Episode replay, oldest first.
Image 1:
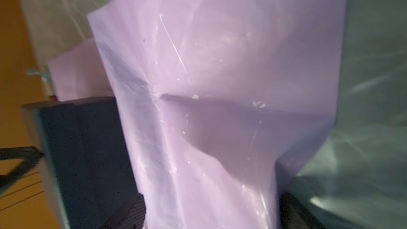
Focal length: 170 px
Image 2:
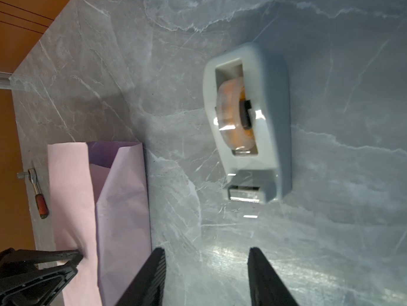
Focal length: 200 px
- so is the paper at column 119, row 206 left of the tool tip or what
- Yes
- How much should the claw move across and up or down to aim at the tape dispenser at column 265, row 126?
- Right by 0.044 metres; up by 0.035 metres
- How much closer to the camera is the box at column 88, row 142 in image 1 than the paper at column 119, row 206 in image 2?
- 0.088 metres
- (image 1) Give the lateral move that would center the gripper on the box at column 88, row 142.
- Left by 0.116 metres
